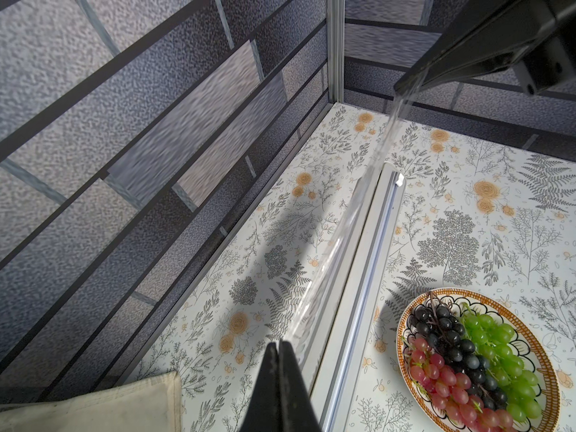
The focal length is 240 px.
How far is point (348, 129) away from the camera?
0.710 meters

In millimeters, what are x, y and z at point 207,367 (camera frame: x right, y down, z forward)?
(-154, 270, 457)

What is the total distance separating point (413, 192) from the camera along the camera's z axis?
57.6 cm

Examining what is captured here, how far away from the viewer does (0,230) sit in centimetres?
25.9

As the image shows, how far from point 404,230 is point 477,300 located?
164 millimetres

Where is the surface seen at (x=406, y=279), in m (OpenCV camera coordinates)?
(0.228, 0.115, 0.483)

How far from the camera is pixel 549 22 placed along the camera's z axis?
0.442ft

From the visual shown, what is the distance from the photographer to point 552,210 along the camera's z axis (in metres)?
0.509

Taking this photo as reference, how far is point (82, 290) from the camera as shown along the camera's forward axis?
0.362 m

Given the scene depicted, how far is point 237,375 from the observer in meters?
0.444

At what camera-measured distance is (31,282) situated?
0.301 m

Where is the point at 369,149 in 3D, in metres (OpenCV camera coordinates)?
(0.215, -0.167, 0.661)

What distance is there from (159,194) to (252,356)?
1.076ft

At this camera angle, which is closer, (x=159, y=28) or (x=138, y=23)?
(x=138, y=23)

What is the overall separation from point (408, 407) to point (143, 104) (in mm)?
591

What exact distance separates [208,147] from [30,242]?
0.298 metres

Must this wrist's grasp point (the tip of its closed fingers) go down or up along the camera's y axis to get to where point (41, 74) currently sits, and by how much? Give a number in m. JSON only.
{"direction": "up", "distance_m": 0.192}

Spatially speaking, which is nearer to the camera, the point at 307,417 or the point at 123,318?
the point at 307,417

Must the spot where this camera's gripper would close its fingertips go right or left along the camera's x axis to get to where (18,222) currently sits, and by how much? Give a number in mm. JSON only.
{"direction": "left", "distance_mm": 314}

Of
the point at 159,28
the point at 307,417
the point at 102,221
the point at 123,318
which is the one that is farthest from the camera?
the point at 123,318

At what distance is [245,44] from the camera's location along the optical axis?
0.468m

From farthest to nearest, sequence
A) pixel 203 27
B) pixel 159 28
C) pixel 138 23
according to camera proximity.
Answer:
1. pixel 203 27
2. pixel 159 28
3. pixel 138 23

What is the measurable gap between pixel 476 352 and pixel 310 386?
311 mm

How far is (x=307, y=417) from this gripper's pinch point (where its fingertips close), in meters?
0.036

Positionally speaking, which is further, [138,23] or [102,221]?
[102,221]

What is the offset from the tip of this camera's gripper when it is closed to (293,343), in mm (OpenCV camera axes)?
(8, 10, 28)

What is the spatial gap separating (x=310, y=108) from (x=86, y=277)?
2.187 ft
